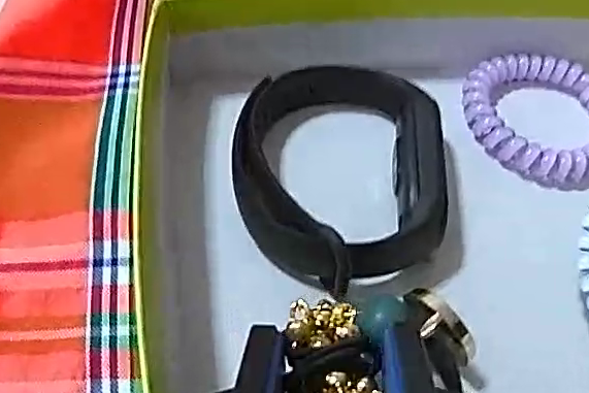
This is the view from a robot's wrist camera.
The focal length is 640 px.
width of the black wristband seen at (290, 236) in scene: 5.1 centimeters
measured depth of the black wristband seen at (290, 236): 14.3 centimeters
